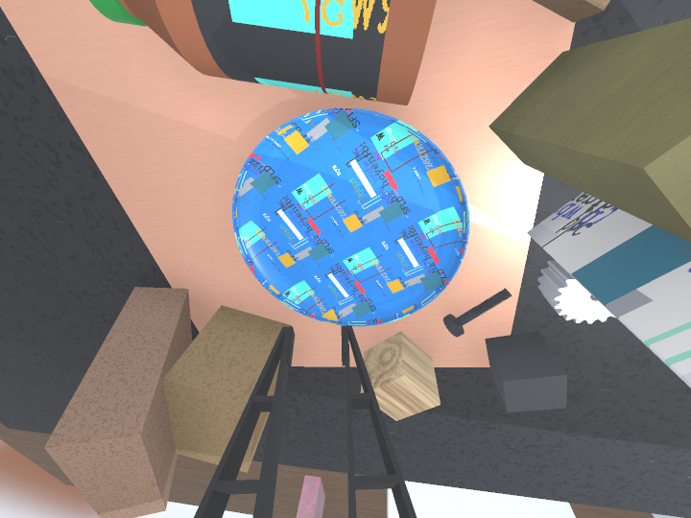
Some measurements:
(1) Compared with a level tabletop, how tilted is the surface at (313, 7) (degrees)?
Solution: 11 deg
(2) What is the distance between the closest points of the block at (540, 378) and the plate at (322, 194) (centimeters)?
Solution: 8 cm
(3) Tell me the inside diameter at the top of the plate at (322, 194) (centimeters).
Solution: 17 cm
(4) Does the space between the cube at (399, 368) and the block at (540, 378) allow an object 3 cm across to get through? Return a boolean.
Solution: true
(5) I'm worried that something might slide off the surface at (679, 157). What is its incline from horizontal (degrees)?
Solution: 0 deg
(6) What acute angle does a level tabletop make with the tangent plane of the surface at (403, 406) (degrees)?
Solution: 0 deg
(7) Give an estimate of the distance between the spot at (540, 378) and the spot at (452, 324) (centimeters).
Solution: 7 cm
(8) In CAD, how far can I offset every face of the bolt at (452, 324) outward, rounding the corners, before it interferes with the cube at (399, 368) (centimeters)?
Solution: 4 cm
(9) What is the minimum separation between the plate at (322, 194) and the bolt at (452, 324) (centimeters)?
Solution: 3 cm
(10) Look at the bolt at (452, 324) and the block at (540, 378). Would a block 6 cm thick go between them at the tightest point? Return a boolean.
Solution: false
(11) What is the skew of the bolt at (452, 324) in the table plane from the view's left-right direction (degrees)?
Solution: 50 deg
